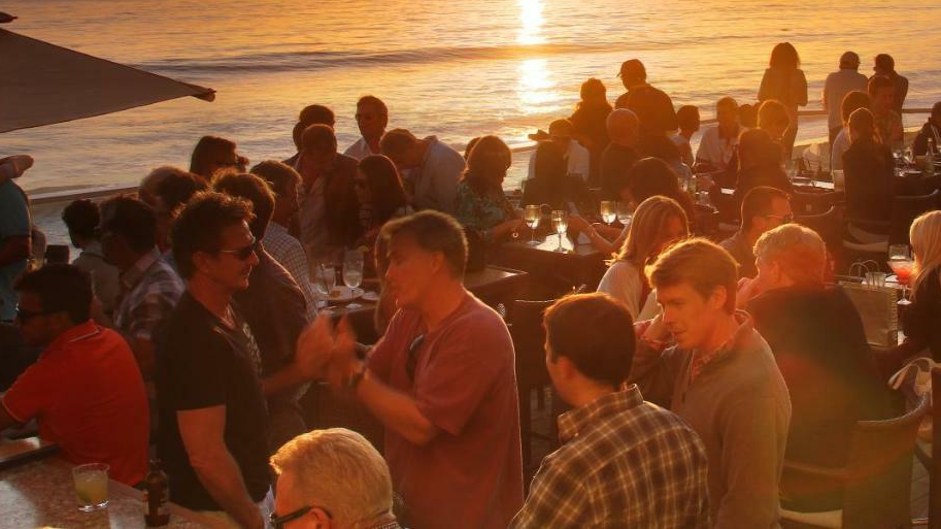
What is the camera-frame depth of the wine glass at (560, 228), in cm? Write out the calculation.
Edges: (557, 209), (564, 252)
True size parallel to the image plane ~ 27.1 cm
Size in pixels = sqrt((564 - 557)**2 + (252 - 209)**2) = 44 px
Focal length ~ 1200 px
Depth = focal length * true size / size in pixels = 1200 * 27.1 / 44 = 739.1 cm
